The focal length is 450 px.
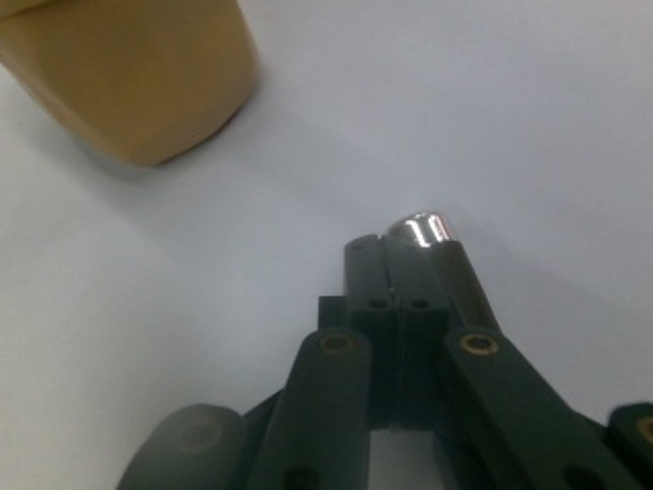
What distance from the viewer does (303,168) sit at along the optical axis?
0.141 m

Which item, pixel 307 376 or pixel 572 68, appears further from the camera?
pixel 572 68

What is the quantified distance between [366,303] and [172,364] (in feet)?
0.241

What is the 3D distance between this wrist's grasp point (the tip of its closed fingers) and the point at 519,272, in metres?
0.039

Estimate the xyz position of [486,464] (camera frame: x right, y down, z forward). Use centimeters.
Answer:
(1.9, 2.6, 5.2)

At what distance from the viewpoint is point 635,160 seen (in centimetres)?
12.2

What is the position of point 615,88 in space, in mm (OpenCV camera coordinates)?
(88, -48, 131)

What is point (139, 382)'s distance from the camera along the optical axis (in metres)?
0.125

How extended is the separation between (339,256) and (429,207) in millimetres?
30

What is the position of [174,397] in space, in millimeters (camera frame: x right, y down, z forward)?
(-41, 42, 122)

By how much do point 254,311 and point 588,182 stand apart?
0.101 metres

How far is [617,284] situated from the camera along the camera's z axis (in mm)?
111

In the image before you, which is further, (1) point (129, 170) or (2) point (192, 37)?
(1) point (129, 170)

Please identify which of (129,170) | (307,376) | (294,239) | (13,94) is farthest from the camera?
(13,94)

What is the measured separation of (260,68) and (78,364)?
0.373 ft

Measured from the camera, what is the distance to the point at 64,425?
125 millimetres

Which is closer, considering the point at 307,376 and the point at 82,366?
the point at 307,376

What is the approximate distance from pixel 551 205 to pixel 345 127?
67 millimetres

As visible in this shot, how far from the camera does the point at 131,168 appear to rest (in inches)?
6.05

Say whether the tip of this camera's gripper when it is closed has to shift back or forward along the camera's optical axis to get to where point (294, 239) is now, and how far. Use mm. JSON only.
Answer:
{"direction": "forward", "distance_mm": 20}

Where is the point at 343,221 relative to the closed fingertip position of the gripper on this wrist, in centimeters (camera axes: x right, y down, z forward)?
(-0.7, -1.3, 2.0)

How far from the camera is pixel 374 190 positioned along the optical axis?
0.438ft

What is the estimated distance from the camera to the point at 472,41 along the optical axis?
5.80 inches

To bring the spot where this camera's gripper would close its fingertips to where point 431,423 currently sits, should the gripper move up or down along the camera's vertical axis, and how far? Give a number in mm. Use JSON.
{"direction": "down", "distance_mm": 24}

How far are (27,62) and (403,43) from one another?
111 millimetres

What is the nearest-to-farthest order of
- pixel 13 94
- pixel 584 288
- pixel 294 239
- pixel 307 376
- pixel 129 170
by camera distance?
pixel 307 376
pixel 584 288
pixel 294 239
pixel 129 170
pixel 13 94

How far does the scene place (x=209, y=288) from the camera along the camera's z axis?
0.132 m
